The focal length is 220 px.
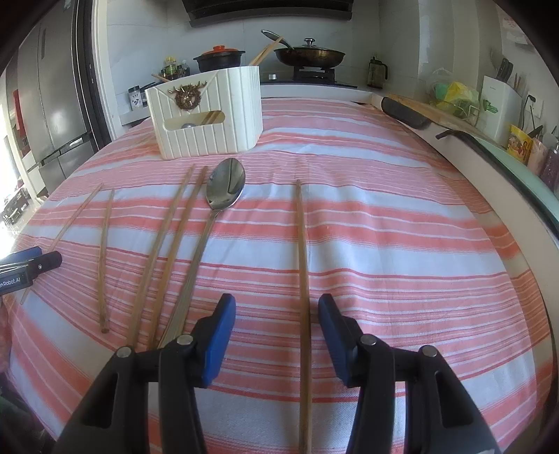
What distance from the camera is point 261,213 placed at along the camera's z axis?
186 mm

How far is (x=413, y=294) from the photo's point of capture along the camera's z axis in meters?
0.122

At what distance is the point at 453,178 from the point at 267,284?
323 millimetres

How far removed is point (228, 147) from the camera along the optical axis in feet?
0.901

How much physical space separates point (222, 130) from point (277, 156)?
0.275ft

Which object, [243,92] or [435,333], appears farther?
[243,92]

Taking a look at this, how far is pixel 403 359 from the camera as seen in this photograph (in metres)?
0.060

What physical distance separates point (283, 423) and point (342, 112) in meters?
0.600

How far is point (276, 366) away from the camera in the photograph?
99 millimetres

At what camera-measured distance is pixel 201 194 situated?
21.2 centimetres

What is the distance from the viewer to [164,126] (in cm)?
25.0

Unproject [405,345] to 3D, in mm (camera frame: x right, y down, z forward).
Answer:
(76, 61, 98)

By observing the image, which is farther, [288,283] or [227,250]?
[227,250]

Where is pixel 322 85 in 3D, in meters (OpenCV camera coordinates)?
(0.164, -0.550, 0.597)

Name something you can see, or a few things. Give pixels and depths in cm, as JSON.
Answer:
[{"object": "striped cloth", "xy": [384, 227], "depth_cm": 16.8}, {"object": "cream utensil holder", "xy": [210, 115], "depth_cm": 24.1}]

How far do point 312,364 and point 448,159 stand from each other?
385 millimetres

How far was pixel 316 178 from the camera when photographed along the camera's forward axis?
22.4cm

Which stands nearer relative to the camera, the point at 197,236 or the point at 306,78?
the point at 197,236
